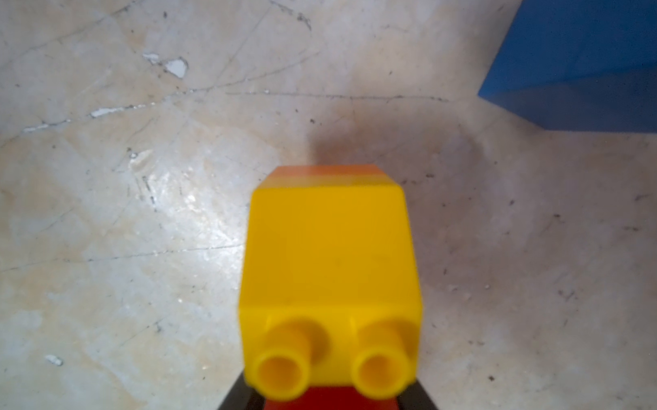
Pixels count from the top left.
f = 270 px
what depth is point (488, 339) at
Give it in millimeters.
approx. 130 millimeters
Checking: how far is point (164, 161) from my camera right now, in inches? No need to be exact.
approx. 4 inches
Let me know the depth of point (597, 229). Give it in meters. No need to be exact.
approx. 0.12 meters
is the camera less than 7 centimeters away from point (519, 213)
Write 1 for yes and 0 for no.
0
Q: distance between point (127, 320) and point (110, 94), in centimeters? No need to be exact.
approx. 9 centimeters
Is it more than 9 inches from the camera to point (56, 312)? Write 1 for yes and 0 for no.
0
